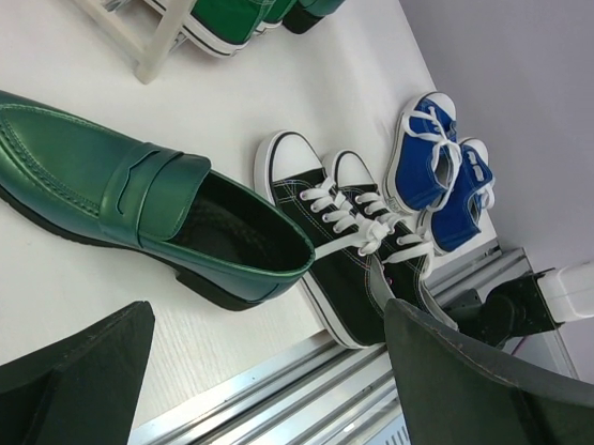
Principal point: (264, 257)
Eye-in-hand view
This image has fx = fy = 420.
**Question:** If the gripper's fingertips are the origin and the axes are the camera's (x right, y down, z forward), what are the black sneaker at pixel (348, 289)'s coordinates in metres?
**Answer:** (0.085, 0.014, 0.280)

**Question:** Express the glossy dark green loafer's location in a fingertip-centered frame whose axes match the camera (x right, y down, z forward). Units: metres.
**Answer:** (-0.118, -0.069, 0.149)

